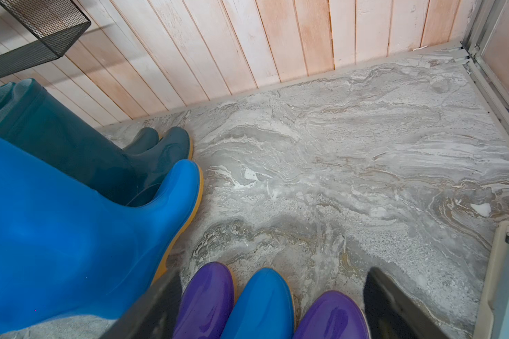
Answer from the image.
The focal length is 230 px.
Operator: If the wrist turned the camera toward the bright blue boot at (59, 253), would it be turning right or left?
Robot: Left.
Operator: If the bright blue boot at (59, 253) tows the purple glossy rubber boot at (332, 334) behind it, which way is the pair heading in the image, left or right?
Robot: Left.
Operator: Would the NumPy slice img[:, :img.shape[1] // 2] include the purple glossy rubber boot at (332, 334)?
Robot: No.
